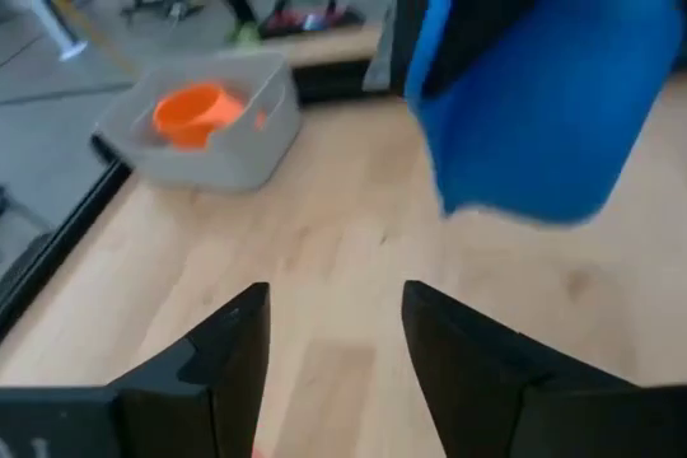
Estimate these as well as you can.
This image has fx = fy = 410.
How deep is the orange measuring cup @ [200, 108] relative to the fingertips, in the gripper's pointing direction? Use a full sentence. The remaining forward travel before the fingers are even with the orange measuring cup @ [200, 108] is 39.0 cm.
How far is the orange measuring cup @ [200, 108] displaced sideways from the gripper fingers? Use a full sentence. The sideways correction needed to align the end effector with the orange measuring cup @ [200, 108] is 12.3 cm to the left.
